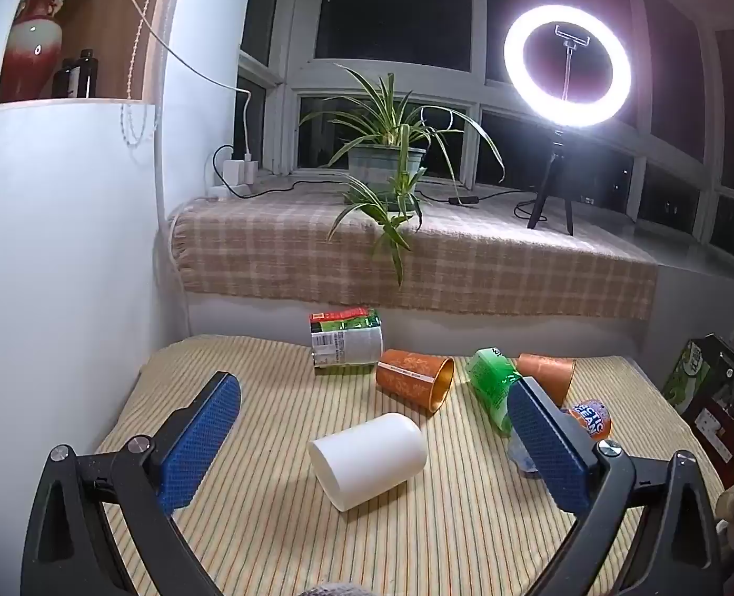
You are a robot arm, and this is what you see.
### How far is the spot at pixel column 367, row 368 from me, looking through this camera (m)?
about 0.467 meters

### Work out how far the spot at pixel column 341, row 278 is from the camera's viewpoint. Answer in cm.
about 49.3 centimeters

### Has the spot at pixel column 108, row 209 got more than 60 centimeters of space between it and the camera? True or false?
false

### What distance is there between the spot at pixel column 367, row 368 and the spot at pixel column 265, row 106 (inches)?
about 39.6 inches

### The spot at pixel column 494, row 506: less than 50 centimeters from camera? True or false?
true

